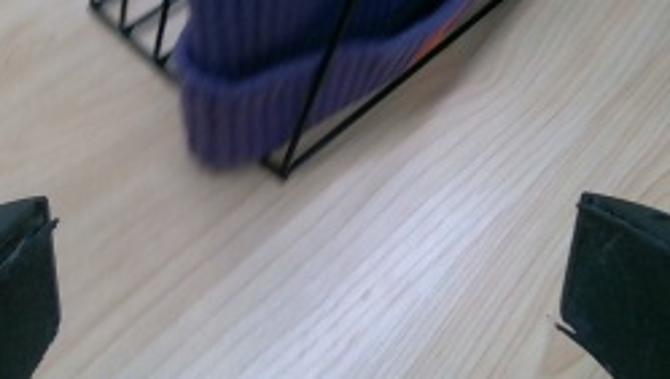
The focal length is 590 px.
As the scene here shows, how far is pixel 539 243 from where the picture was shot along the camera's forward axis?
250mm

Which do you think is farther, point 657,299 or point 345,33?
point 345,33

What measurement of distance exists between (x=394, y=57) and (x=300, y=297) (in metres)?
0.104

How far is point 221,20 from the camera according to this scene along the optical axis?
195mm

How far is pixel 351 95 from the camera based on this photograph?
0.831 ft

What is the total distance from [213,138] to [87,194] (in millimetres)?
69

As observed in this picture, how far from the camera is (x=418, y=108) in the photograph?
0.283 m

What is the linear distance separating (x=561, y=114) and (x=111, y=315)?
0.218 meters

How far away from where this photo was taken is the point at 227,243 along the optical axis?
24.2cm

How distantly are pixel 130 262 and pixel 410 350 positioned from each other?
4.62 inches

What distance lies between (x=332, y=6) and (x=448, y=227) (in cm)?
10.1

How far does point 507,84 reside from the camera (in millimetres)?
292

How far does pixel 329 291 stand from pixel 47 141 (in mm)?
153

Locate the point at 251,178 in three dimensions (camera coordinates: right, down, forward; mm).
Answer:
(-38, -5, 259)

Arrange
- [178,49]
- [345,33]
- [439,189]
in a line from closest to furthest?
[178,49] < [345,33] < [439,189]

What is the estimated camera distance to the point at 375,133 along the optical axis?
27.5cm

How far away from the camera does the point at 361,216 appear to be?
0.827 feet

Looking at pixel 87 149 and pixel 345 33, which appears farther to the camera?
pixel 87 149

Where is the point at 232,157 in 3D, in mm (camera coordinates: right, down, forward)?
(-44, -14, 244)

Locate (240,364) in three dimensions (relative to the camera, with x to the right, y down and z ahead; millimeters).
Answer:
(-36, 66, 218)

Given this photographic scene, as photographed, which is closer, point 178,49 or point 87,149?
point 178,49

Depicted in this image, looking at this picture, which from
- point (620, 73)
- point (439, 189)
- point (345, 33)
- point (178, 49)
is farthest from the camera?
point (620, 73)

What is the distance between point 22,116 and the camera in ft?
0.889
